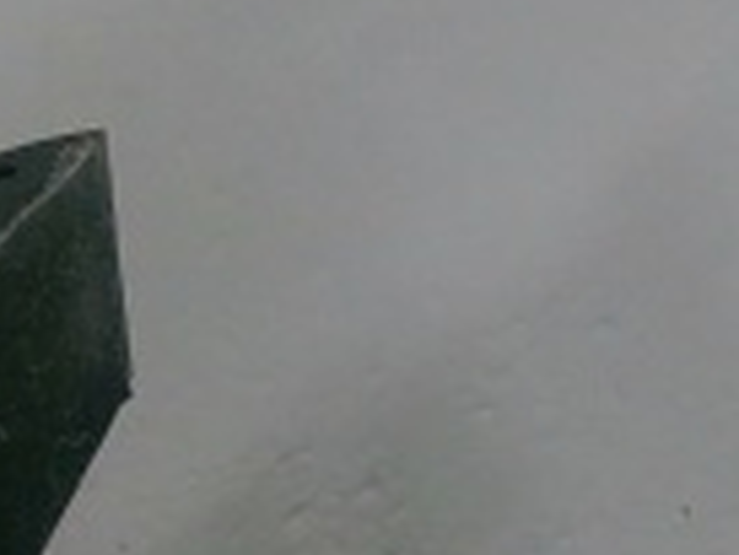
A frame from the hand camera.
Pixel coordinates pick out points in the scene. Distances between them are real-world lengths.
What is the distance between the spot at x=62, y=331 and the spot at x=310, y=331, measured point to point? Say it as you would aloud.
Six centimetres

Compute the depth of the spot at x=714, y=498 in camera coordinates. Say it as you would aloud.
Fourteen centimetres

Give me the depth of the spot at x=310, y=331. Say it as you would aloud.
Fifteen centimetres

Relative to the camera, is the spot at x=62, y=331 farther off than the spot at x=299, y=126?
No

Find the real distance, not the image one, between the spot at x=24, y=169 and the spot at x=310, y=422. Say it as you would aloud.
Six centimetres

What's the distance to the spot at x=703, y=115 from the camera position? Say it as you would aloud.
Seventeen centimetres

